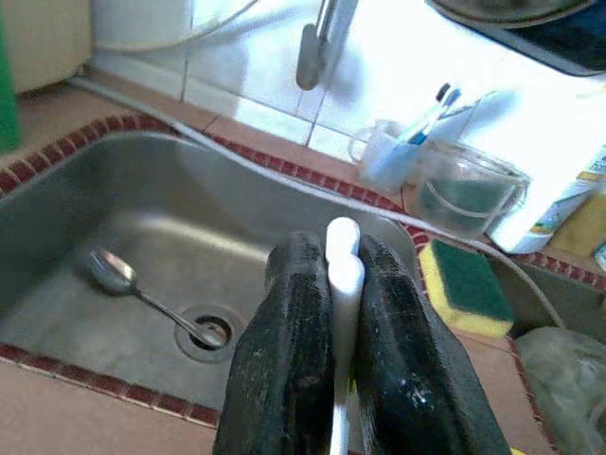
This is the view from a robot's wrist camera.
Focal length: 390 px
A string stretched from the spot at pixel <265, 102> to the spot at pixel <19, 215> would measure 31 cm.
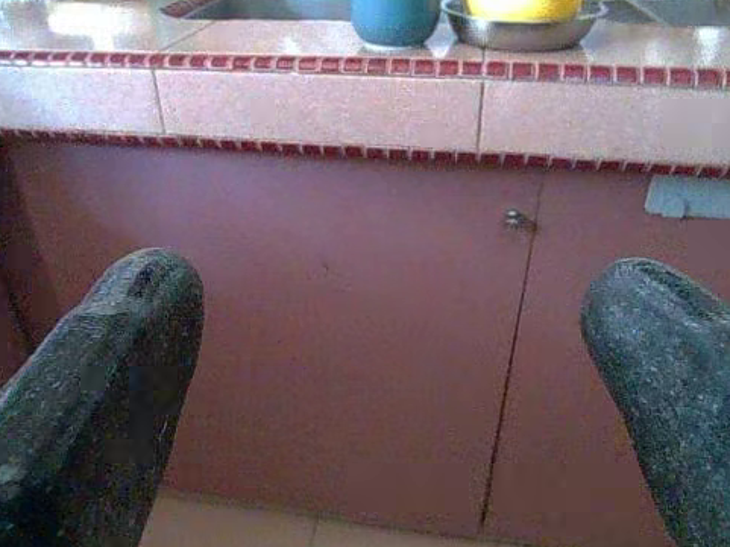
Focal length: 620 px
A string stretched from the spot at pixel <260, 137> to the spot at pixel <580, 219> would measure 31 cm.
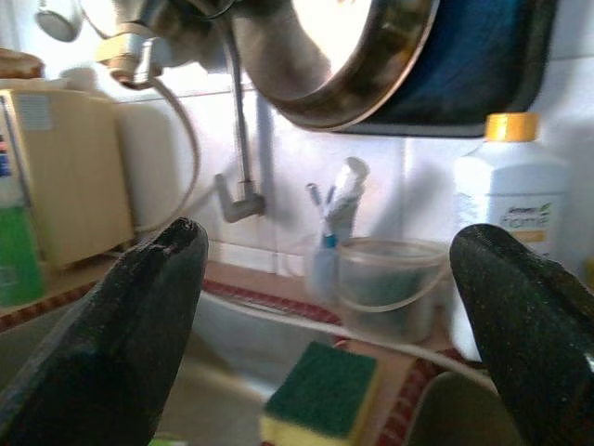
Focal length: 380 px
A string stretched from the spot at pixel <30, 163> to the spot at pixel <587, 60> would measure 67 cm.
